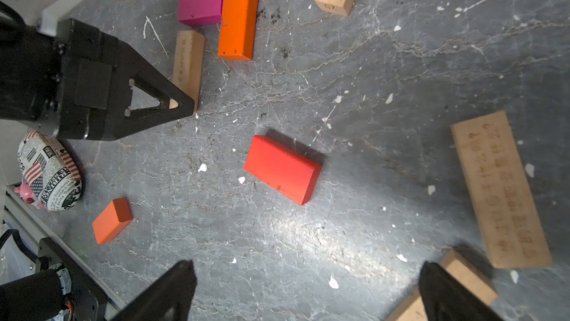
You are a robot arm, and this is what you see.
1. For the fingertips, which is closer: the red block at pixel <280, 167> or the magenta block at pixel <199, 5>?
Looks like the red block.
